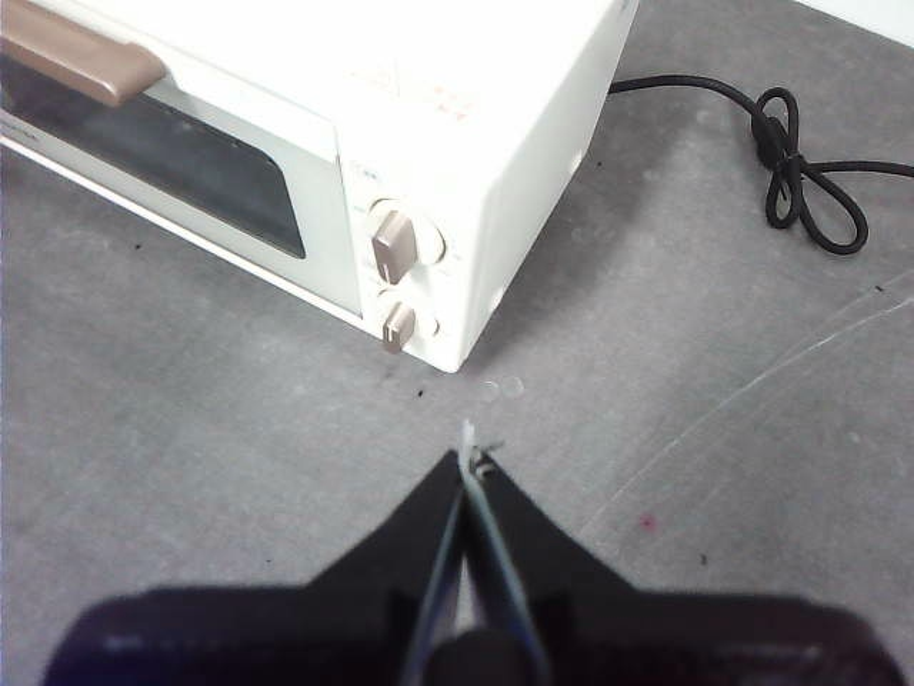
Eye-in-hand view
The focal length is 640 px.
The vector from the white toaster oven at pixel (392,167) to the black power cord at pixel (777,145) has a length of 0.360 m.
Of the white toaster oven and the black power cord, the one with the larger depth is the black power cord.
